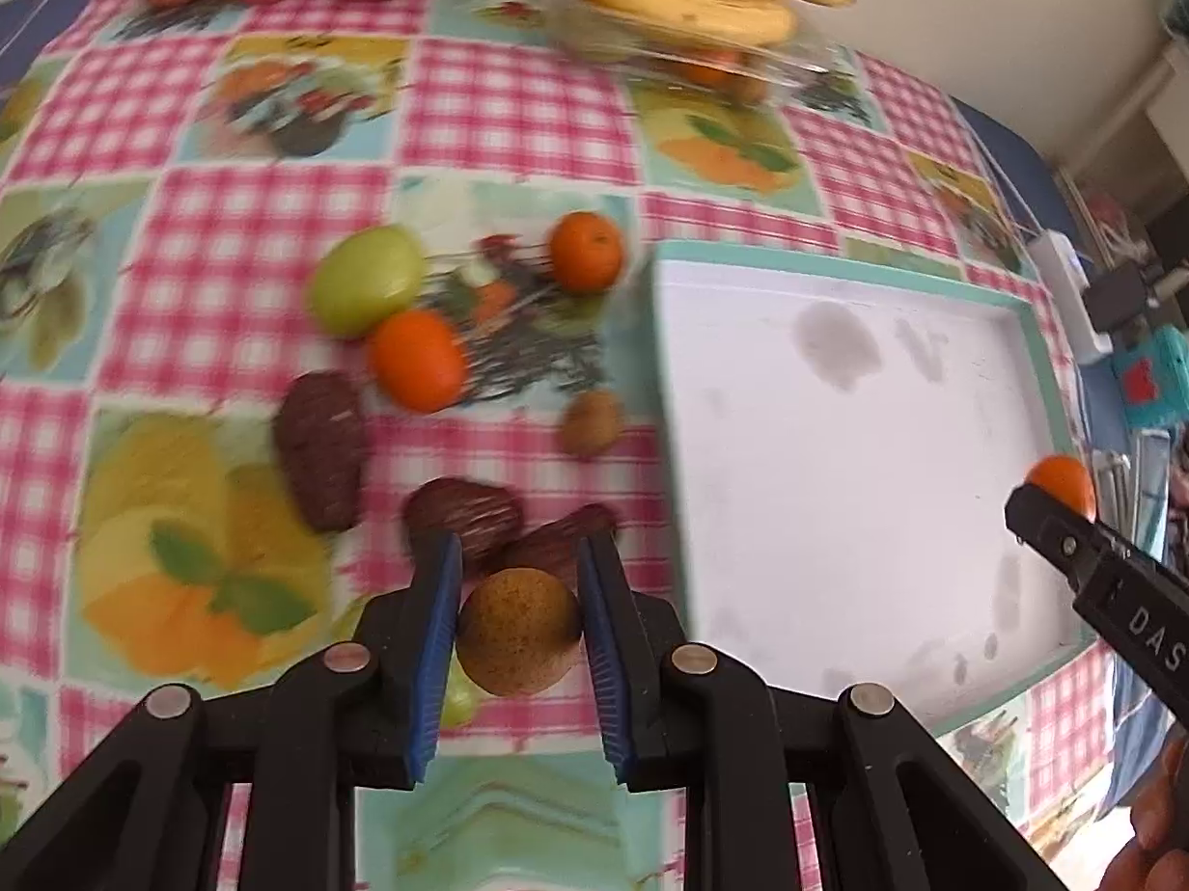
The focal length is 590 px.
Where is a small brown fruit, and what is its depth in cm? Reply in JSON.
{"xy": [590, 426], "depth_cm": 22.1}
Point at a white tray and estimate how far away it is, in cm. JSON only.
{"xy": [858, 418], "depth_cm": 26.1}
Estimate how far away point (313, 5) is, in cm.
33.2
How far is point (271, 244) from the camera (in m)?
0.25
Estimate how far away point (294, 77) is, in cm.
29.0
